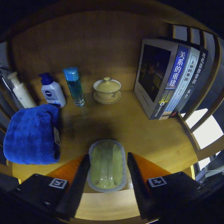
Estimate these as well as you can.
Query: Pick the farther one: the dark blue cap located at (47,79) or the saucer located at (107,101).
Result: The saucer.
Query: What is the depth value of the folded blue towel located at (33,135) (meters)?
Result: I'd estimate 0.164 m.
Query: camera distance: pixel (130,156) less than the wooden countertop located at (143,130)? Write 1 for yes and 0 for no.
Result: 1
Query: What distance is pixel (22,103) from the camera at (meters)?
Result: About 0.231 m from the camera.
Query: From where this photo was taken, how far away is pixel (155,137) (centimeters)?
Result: Roughly 24.2 cm from the viewpoint.
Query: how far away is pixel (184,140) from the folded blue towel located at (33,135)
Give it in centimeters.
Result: It's about 38.6 cm.
